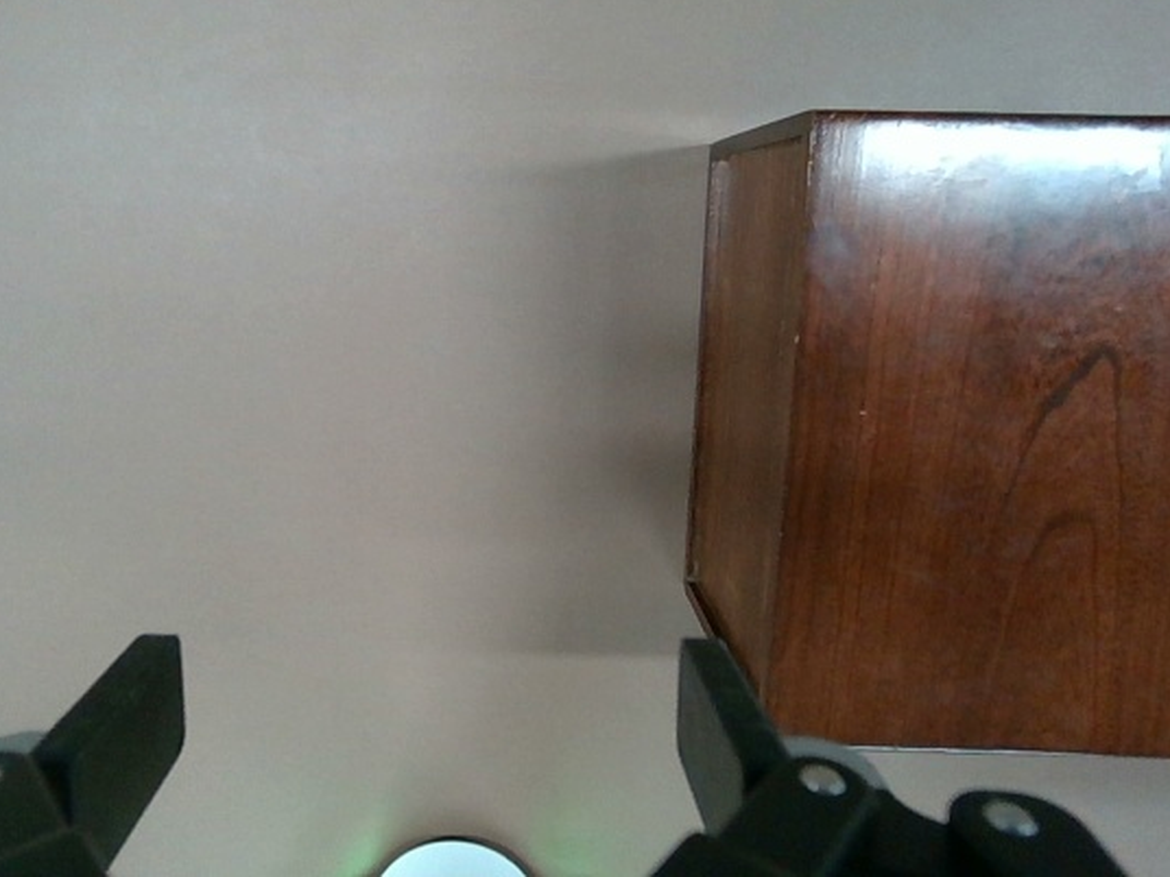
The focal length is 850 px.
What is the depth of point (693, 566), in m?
0.66
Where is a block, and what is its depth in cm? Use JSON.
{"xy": [935, 496], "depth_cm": 44.1}
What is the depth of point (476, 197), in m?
0.63
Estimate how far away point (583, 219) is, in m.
0.63
